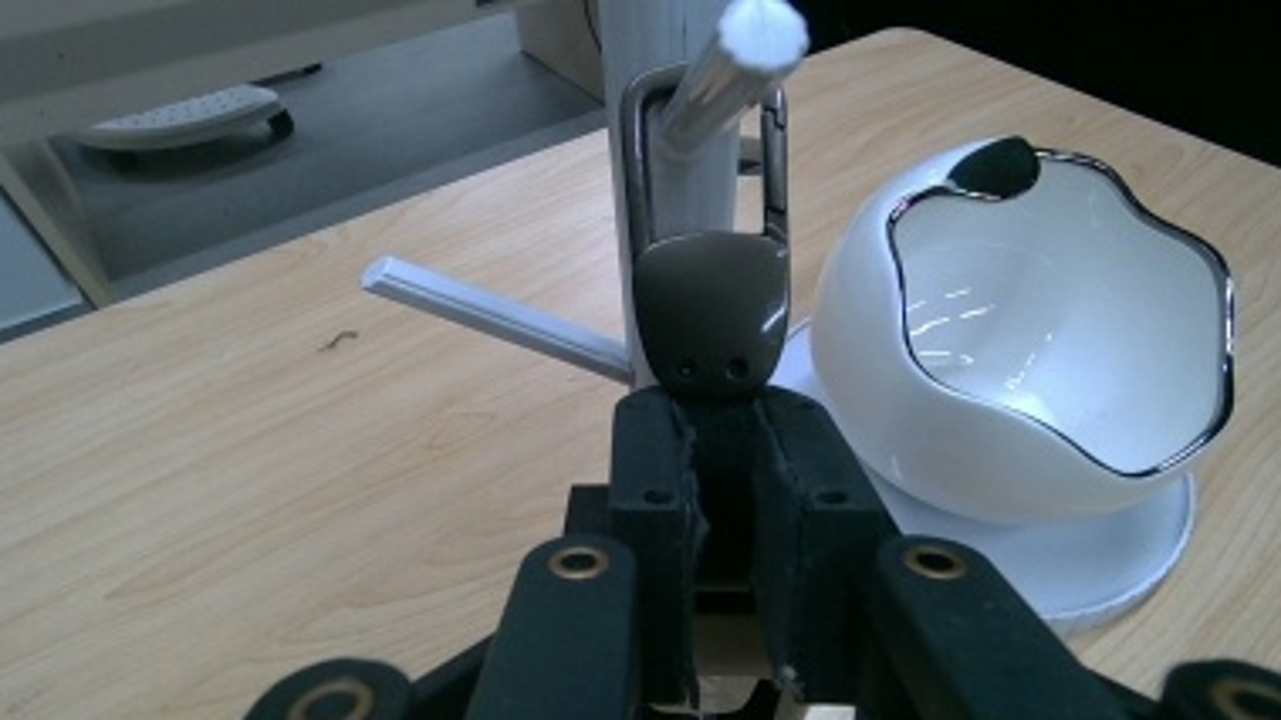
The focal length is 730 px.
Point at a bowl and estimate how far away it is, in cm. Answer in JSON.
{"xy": [1025, 312], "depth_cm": 29.0}
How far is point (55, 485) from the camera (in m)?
0.297
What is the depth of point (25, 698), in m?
0.239
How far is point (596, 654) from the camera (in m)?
0.061
